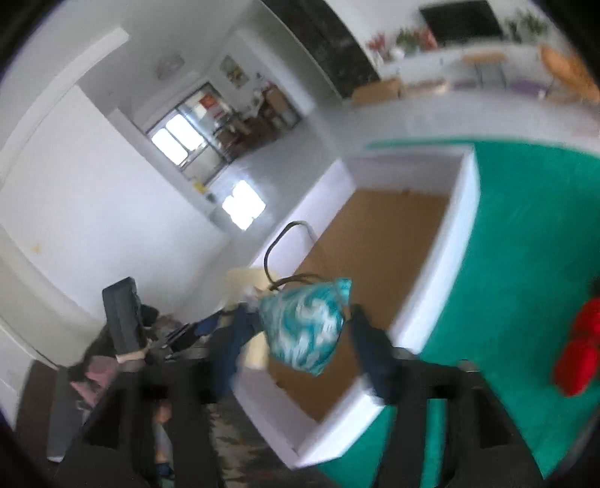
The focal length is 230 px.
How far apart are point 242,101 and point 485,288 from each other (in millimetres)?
5042

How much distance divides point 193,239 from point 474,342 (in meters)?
2.276

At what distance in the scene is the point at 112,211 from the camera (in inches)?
59.68

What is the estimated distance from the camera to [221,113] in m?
4.275

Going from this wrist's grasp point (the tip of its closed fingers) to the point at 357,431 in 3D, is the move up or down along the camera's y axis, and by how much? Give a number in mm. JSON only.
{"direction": "down", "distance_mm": 184}

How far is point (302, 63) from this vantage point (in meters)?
2.958

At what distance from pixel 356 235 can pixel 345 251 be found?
4.1 cm

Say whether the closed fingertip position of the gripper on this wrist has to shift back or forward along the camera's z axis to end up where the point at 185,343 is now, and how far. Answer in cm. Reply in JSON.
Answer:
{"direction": "forward", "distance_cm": 10.6}

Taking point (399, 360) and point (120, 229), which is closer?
point (399, 360)

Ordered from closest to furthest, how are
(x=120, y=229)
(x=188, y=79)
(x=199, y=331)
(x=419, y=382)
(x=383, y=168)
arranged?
(x=419, y=382), (x=199, y=331), (x=383, y=168), (x=120, y=229), (x=188, y=79)

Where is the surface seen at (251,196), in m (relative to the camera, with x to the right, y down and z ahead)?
(-0.572, -0.663, 2.796)

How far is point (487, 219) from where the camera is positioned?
0.295 meters

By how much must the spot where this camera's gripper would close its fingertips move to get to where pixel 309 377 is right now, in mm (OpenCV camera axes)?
(18, 166, 200)

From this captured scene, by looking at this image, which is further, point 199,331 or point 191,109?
point 191,109

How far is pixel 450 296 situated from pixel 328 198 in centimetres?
35.0

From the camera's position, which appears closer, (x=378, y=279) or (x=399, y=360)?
(x=399, y=360)

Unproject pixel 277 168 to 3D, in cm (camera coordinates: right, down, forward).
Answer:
(-25.4, -104.1, 285.0)

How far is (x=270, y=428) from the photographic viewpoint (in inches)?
9.30

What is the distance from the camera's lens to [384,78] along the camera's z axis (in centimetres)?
219.9

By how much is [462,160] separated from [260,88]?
4.442 m

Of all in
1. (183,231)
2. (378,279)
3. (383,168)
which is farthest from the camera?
(183,231)

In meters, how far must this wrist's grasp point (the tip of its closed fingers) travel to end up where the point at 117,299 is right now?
0.163

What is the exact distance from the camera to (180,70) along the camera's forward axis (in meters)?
3.180

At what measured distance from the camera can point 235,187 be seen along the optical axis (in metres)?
3.392

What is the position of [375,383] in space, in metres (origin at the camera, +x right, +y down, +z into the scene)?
(0.032, 0.054, 0.079)

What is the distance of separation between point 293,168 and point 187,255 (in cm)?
149.8

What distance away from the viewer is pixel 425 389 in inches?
2.33
